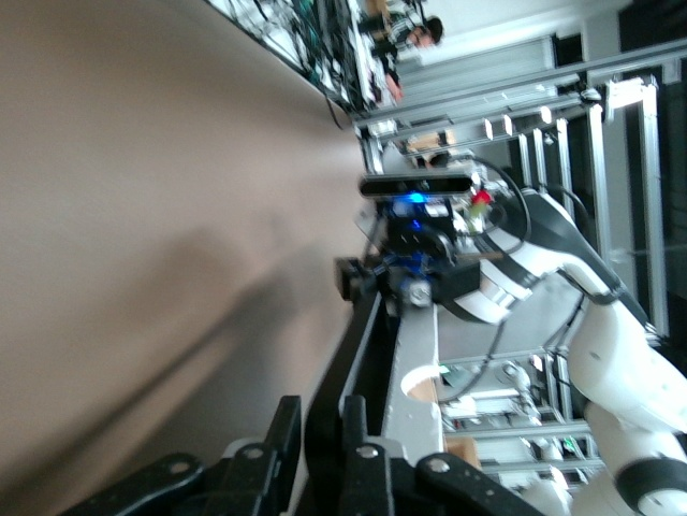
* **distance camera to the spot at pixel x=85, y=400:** 23.6 centimetres
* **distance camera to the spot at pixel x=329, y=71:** 105.7 centimetres
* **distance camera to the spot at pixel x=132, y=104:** 31.3 centimetres
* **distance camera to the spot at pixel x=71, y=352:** 23.3 centimetres
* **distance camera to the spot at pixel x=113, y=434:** 25.2 centimetres
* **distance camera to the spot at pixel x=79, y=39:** 27.2 centimetres
